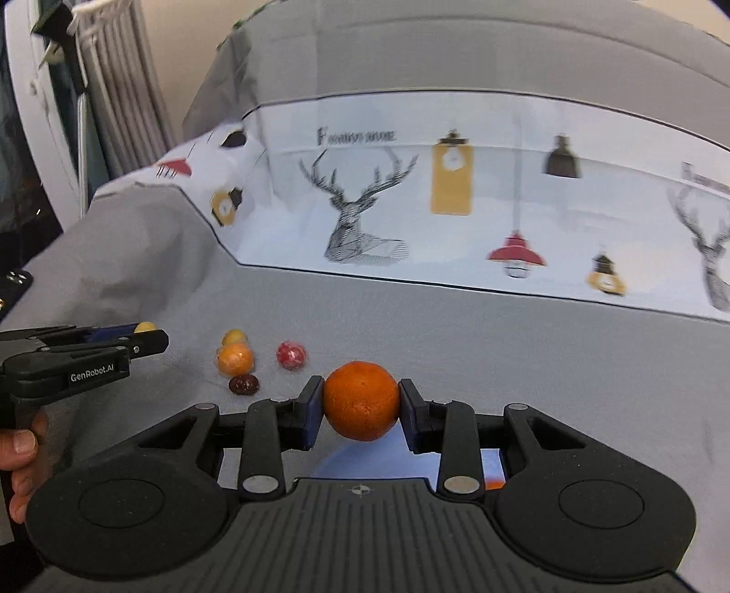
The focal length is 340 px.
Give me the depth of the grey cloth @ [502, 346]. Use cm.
Estimated at 34.6 cm.
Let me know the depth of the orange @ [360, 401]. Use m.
That's 0.127 m.
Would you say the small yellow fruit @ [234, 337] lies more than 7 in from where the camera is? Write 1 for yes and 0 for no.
1
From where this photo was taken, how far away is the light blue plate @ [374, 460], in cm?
The light blue plate @ [374, 460] sits about 26.2 cm away.
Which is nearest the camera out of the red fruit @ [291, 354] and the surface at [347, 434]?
The surface at [347, 434], it seems.
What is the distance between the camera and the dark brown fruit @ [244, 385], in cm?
32.9 cm, roughly.
